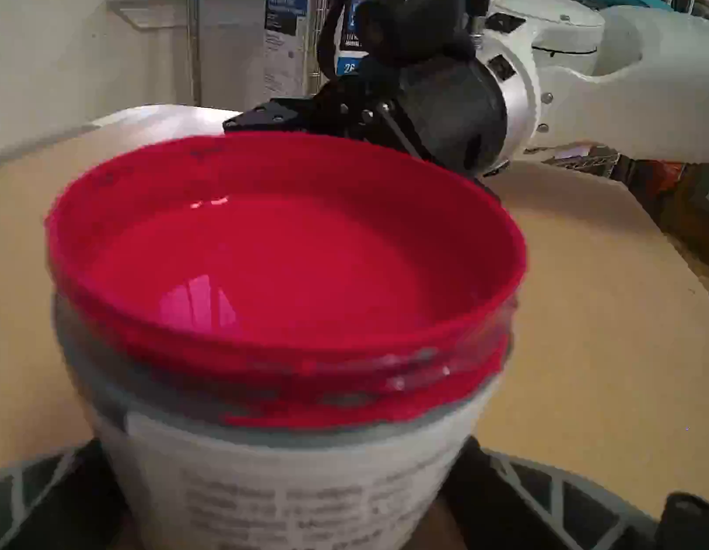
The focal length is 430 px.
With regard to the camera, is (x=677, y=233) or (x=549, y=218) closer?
(x=549, y=218)

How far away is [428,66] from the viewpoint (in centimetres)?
20.1

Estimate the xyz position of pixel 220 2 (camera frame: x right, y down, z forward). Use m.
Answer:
(-0.262, -0.565, 0.844)

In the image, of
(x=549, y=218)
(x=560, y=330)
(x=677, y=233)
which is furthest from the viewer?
(x=677, y=233)

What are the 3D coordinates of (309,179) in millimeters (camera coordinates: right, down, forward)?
(-10, -22, 98)

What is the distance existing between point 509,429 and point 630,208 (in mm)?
294

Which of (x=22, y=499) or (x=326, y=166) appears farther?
(x=326, y=166)

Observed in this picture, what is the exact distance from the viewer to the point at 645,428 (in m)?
0.144

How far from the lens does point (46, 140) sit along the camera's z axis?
292 mm

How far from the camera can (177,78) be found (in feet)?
2.933

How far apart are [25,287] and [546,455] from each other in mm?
203

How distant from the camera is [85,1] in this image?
28.16 inches

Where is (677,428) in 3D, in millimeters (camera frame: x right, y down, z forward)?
(121, 53, 147)

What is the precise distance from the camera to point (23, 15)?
65.3 cm

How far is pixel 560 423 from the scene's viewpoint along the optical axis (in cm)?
14.1

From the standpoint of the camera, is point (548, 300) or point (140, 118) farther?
point (140, 118)

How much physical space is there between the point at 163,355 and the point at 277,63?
0.811 metres

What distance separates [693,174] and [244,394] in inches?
89.64

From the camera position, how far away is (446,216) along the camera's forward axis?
8.9 cm

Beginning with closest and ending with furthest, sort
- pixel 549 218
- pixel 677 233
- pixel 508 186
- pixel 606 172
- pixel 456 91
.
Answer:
pixel 456 91, pixel 549 218, pixel 508 186, pixel 606 172, pixel 677 233

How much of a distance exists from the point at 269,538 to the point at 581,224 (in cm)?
30.2

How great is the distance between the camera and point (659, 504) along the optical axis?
0.117 metres
